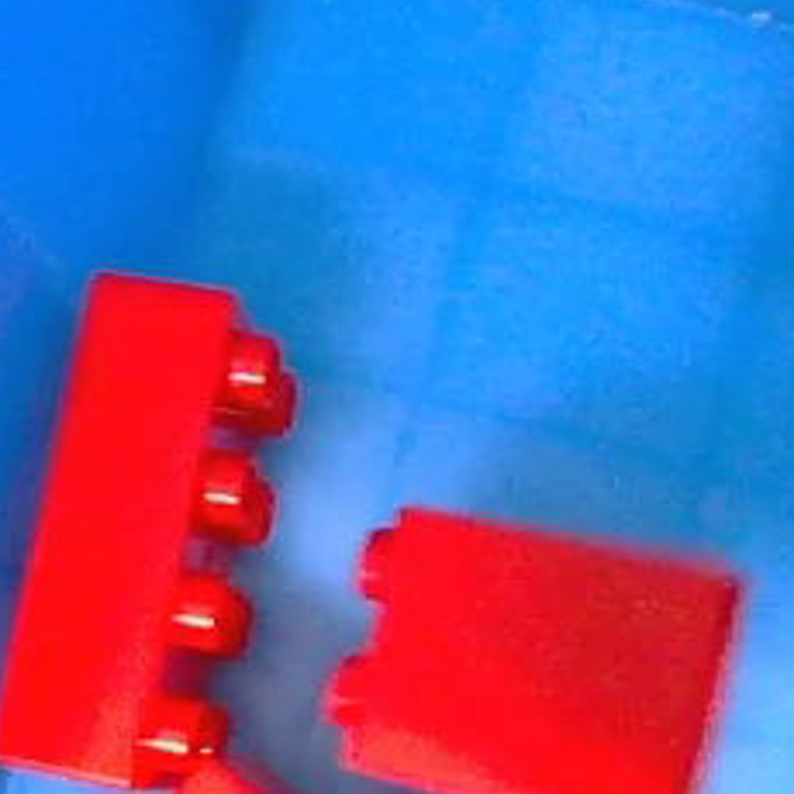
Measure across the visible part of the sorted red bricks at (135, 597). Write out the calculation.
Real size ≈ 6.4 cm
Edges: (95, 780), (204, 288)
Size in pixels = √((204 - 95)² + (780 - 288)²) = 504 px
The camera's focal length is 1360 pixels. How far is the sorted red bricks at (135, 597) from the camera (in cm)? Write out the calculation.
Distance from the camera = focal length × real size / size in pixels = 1360 × 6.4 / 504 = 17.3 cm
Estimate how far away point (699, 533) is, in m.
0.190
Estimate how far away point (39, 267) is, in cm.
16.2
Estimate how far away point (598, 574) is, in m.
0.157
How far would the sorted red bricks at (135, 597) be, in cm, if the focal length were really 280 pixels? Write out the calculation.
Distance from the camera = focal length × real size / size in pixels = 280 × 6.4 / 504 = 3.6 cm
